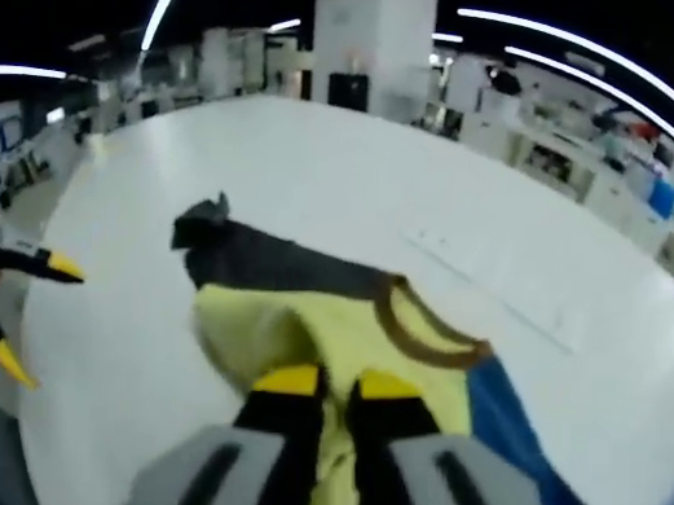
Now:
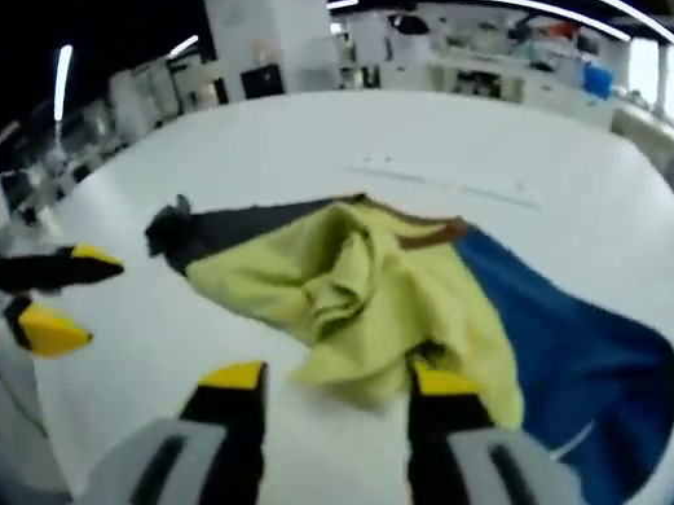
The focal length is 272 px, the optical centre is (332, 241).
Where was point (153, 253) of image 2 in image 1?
[175, 246]
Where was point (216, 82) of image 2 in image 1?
[305, 72]
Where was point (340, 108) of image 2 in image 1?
[412, 151]
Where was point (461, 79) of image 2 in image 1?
[536, 151]
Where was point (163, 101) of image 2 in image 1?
[249, 70]
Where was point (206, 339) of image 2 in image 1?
[194, 370]
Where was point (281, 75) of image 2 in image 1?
[368, 90]
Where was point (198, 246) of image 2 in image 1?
[221, 264]
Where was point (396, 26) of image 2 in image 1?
[491, 78]
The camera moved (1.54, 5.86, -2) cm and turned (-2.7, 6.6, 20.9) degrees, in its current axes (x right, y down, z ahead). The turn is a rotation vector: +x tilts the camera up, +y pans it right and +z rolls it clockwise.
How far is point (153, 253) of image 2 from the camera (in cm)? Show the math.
Match in image 1: (175, 246)
Lens distortion: too large to triangulate
Estimated depth ≈ 33.0 cm
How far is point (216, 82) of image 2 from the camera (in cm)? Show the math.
Match in image 1: (305, 72)
Lens distortion: too large to triangulate
Estimated depth ≈ 279.6 cm
